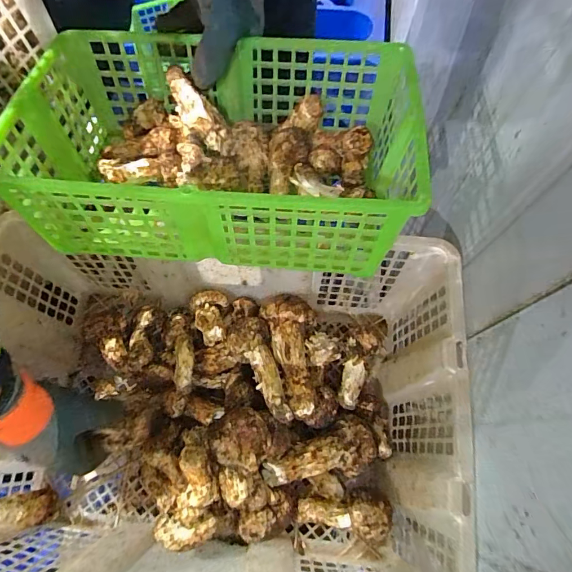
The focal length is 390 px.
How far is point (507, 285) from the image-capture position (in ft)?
1.05

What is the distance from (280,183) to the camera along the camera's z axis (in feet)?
1.29

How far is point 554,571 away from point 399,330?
0.30m

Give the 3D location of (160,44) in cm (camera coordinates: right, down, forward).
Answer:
(-12.7, -23.8, 41.3)

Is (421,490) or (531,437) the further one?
(421,490)

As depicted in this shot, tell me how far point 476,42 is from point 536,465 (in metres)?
0.44

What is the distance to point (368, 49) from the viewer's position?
404mm

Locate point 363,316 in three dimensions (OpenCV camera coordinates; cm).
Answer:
(10.4, 4.5, 53.9)

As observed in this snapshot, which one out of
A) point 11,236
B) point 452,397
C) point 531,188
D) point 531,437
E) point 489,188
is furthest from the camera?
point 11,236

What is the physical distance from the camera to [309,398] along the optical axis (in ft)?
1.38

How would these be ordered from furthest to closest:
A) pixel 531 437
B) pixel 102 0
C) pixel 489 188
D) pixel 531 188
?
pixel 102 0 → pixel 489 188 → pixel 531 188 → pixel 531 437

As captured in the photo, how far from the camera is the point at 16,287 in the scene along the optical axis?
42.1cm

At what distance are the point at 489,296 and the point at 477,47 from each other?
294mm

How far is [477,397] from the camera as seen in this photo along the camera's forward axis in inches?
13.00

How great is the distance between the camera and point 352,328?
491 millimetres

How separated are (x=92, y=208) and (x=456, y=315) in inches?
12.91

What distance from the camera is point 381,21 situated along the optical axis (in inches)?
39.86

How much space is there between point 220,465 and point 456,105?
489 mm

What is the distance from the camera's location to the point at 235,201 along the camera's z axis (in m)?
0.29

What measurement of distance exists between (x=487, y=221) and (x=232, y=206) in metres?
0.24

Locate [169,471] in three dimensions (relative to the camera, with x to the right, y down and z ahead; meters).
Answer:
(-0.129, 0.205, 0.401)

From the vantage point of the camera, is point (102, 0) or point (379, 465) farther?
point (102, 0)

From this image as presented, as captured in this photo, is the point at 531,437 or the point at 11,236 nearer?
the point at 531,437
